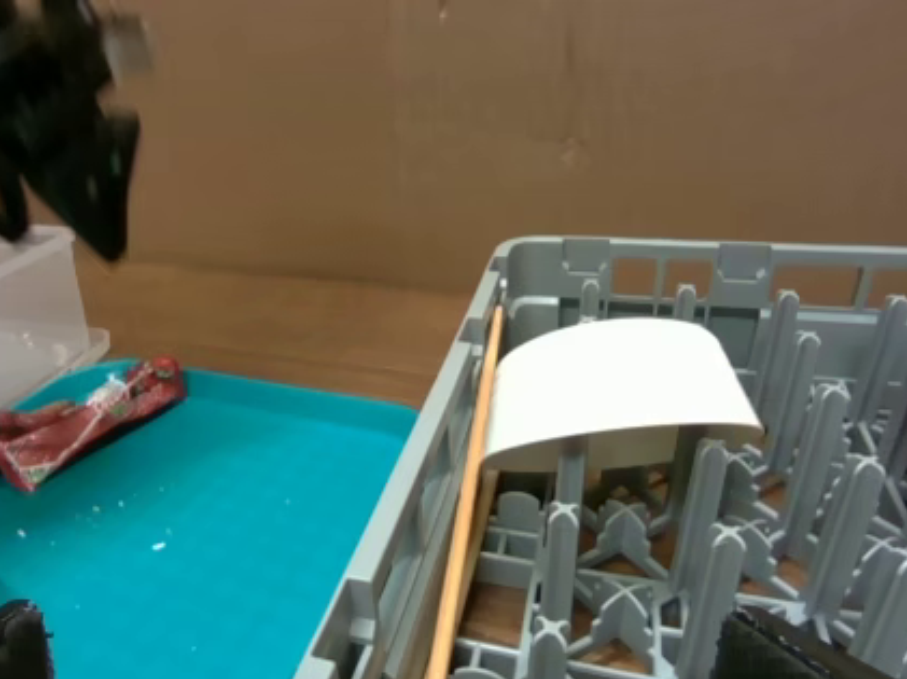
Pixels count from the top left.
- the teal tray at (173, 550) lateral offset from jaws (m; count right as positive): -0.110
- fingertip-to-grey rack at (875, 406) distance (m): 0.412
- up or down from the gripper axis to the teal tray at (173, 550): down
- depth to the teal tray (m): 0.366
